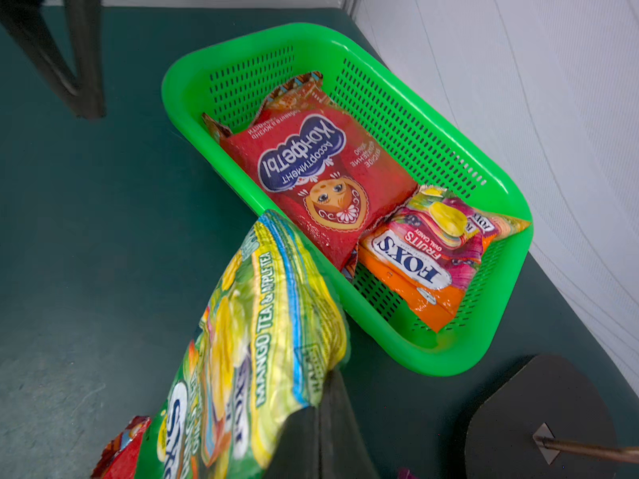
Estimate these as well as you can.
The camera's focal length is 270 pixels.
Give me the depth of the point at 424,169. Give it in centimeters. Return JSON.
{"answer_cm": 37.6}
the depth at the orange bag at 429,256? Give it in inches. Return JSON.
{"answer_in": 11.8}
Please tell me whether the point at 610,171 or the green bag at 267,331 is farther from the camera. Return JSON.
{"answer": "point at 610,171"}
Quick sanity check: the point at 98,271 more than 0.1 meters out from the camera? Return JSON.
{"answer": true}
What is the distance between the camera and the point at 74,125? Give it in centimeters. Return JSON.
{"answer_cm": 31.2}
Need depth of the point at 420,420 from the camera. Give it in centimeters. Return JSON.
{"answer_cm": 29.0}
